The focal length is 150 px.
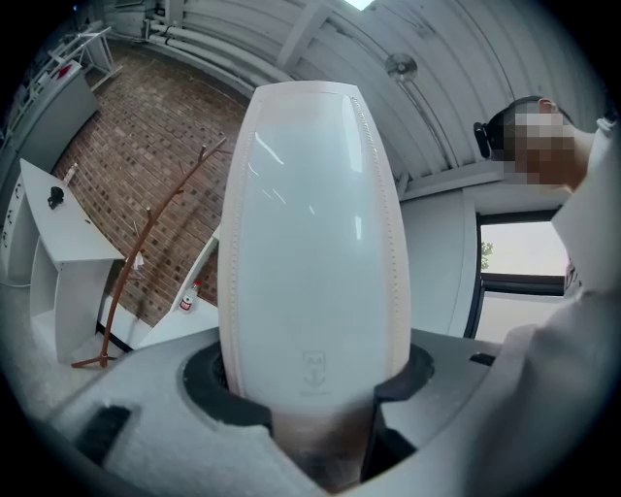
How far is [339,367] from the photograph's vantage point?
0.061 m

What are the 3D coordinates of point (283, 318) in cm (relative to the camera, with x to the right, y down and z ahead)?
(-1.3, 3.4, 6.5)

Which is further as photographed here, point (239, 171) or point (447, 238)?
point (447, 238)

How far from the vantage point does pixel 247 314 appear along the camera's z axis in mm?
64

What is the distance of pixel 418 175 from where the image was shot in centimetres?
138.0

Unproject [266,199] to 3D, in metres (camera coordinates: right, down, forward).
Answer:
(-0.024, -0.026, 0.075)

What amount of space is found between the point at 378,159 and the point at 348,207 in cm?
4.2

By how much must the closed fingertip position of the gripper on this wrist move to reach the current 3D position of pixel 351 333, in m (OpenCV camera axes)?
(0.012, -0.012, -0.046)

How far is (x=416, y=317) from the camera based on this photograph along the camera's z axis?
0.940 meters

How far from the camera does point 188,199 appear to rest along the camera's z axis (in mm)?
885

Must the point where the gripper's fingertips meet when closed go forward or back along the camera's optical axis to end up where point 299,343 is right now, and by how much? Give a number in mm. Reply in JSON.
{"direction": "back", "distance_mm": 47}

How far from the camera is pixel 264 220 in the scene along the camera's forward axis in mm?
73

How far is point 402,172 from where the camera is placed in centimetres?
147.3

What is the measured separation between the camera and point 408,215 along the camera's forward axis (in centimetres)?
147.5

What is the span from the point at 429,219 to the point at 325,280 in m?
1.701

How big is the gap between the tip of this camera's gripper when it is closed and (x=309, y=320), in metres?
0.050

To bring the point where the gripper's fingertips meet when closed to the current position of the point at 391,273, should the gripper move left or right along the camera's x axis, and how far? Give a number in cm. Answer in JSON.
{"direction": "right", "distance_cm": 3.4}

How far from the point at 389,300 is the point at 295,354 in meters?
0.054

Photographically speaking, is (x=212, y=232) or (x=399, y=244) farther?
(x=212, y=232)

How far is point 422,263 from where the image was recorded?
1119 millimetres

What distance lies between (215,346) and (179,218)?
1242 millimetres

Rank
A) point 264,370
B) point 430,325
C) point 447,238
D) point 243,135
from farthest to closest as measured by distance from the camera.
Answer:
point 447,238
point 430,325
point 243,135
point 264,370

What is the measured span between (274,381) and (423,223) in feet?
5.634

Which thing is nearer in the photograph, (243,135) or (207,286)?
(243,135)

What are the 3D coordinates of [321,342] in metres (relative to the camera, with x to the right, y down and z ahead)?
(0.005, 0.045, 0.063)

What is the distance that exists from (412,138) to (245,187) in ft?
5.942

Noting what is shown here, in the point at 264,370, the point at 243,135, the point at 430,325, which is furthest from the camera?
the point at 430,325
